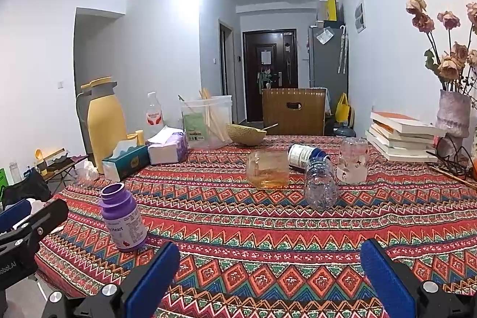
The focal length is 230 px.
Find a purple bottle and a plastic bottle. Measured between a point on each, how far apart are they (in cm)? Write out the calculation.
Purple bottle: pixel (121, 214), depth: about 26.6 cm
Plastic bottle: pixel (321, 191), depth: about 36.9 cm
Gap in the image plane: about 29.9 cm
Depth gap = 36.9 - 26.6 = 10.3 cm
Total distance = sqrt(gap in the image plane^2 + depth gap^2) = sqrt(29.9^2 + 10.3^2) = 31.6 cm
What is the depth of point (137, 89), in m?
2.754
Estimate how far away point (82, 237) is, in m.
0.304
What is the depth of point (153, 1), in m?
2.166
